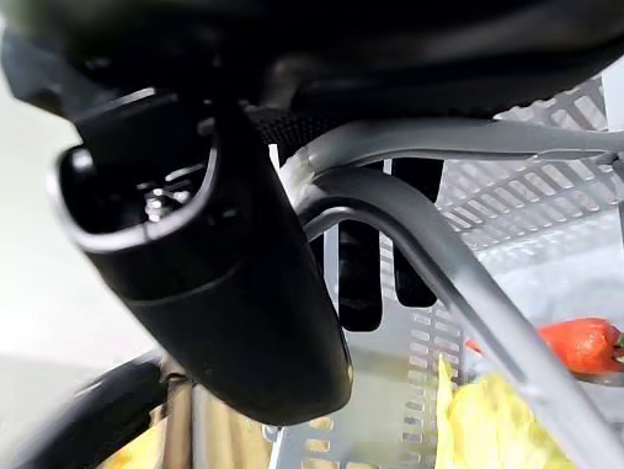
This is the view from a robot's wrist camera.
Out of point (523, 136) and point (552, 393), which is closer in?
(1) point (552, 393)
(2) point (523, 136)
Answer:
1
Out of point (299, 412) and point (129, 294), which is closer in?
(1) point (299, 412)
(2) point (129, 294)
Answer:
2
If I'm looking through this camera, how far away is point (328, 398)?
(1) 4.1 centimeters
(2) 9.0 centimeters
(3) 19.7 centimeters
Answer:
2
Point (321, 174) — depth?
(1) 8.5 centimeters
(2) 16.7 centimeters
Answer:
1
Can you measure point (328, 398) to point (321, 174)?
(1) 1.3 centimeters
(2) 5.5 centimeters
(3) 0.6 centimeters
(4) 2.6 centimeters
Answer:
2
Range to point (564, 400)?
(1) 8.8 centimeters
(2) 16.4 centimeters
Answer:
1
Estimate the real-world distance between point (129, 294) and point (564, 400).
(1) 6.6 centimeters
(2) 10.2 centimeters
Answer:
2
